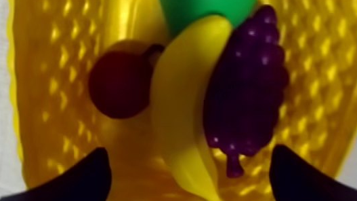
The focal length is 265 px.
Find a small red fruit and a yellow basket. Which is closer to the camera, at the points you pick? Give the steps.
Small red fruit: pixel (118, 85), depth ≈ 15.9 cm
Yellow basket: pixel (53, 51), depth ≈ 11.7 cm
Comparison: 11.7 < 15.9
Closer to the camera: yellow basket
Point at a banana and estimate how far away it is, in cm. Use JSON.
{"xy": [189, 119], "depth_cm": 16.0}
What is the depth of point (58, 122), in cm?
13.5
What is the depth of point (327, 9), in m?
0.151
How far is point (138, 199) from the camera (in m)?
0.192
